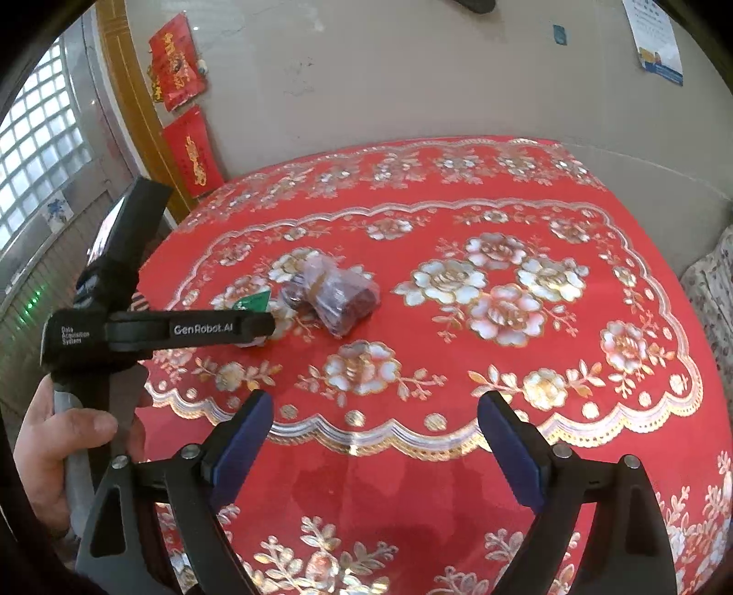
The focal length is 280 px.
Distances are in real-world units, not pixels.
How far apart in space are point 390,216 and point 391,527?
0.299 m

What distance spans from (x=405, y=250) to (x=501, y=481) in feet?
0.699

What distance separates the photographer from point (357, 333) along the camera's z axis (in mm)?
211

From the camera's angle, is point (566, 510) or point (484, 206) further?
point (484, 206)

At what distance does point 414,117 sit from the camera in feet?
1.581

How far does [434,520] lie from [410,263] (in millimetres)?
205

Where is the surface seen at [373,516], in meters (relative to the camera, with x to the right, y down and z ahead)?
(0.000, 0.110, 0.126)

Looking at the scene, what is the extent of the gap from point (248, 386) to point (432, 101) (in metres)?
0.594

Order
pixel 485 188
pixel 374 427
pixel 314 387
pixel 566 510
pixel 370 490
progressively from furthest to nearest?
pixel 485 188, pixel 314 387, pixel 374 427, pixel 370 490, pixel 566 510

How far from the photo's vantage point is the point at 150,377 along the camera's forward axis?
22.5cm

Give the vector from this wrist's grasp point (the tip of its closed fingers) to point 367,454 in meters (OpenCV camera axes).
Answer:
(-0.005, 0.045, 0.023)

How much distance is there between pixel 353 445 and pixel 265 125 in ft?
2.265

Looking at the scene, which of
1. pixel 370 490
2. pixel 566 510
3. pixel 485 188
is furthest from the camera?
pixel 485 188

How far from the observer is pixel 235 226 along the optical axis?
395 mm

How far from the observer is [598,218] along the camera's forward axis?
0.243 metres

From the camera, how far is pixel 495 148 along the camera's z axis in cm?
41.6

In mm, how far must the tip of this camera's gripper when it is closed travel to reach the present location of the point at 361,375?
60

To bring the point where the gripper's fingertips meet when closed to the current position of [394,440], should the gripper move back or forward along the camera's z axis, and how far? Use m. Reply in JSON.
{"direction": "forward", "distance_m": 0.025}

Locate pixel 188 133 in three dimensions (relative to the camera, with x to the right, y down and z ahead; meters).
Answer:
(-0.505, -0.495, 0.524)

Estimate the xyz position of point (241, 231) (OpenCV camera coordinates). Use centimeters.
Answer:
(-19.9, -12.5, 37.7)

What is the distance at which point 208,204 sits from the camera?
536 millimetres

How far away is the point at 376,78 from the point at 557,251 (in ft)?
1.630

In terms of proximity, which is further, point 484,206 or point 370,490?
point 484,206

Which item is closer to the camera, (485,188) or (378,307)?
(378,307)

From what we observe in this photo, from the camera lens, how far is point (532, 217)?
10.39 inches

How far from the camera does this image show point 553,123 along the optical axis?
16.00 inches

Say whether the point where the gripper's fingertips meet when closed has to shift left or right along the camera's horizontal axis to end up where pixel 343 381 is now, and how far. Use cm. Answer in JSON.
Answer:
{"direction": "left", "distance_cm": 2.2}
